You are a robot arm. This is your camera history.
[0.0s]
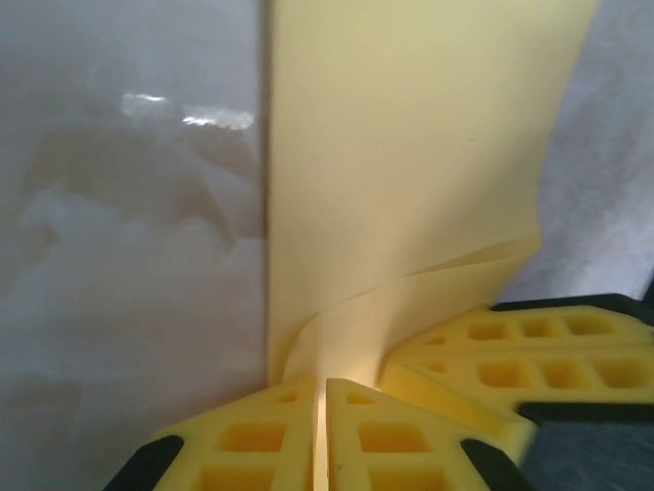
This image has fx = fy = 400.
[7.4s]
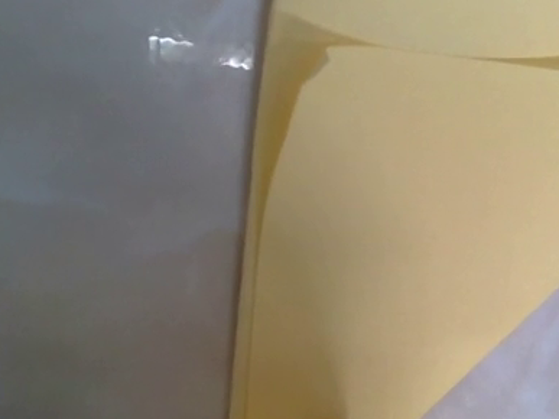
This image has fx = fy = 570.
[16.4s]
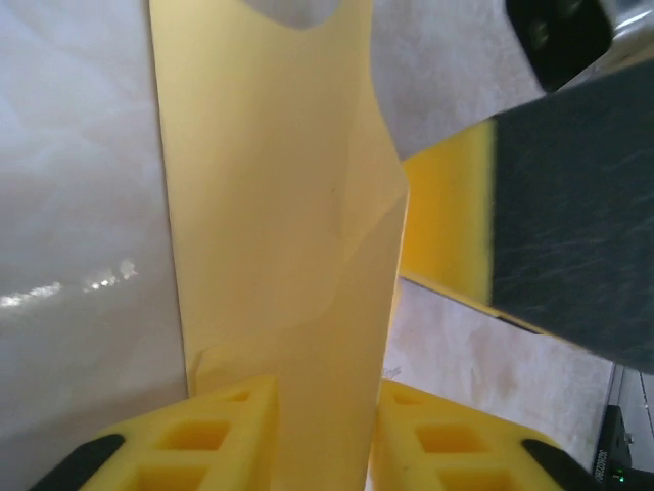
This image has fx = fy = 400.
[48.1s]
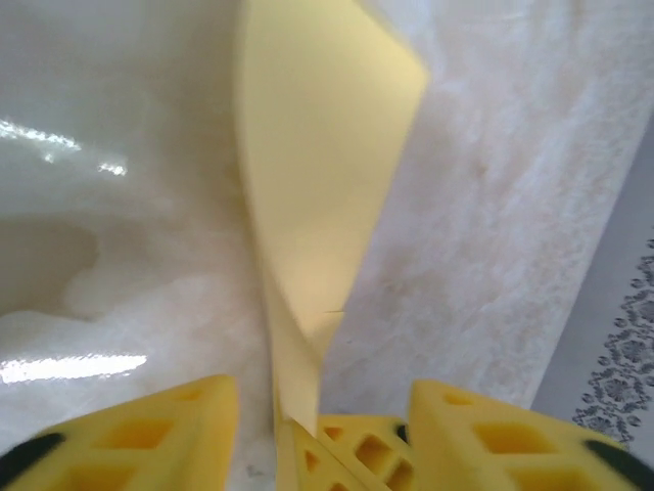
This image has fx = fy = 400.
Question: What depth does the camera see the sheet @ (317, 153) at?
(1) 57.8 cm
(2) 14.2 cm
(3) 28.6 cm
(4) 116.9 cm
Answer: (2)

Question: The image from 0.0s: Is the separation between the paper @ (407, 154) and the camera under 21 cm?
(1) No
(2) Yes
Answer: (2)

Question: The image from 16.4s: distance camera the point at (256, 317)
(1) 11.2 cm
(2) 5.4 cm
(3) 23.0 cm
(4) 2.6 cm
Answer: (1)

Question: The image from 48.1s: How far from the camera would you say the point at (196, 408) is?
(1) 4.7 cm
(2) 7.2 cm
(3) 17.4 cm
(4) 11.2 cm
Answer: (2)

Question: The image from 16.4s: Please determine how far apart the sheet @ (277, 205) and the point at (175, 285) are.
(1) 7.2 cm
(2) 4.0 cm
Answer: (2)

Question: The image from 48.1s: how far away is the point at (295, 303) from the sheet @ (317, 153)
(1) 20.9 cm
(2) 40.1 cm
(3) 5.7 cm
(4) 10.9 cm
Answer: (3)

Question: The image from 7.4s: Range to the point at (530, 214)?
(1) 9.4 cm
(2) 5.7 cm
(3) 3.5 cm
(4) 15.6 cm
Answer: (1)

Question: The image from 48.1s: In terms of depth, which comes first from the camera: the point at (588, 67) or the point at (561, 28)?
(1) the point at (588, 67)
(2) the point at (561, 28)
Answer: (2)

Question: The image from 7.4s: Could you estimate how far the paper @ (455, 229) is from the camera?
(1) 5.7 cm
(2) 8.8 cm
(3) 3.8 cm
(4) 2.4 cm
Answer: (2)

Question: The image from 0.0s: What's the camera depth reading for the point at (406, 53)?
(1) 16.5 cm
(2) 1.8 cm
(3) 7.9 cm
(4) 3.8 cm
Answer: (3)

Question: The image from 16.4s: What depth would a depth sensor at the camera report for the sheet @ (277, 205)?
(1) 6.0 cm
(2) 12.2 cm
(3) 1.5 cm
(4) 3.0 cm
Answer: (2)

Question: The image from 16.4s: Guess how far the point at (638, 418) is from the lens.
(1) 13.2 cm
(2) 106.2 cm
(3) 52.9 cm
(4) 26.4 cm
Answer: (3)

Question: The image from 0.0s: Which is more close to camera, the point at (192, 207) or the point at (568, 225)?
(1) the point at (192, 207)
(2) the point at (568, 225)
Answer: (1)

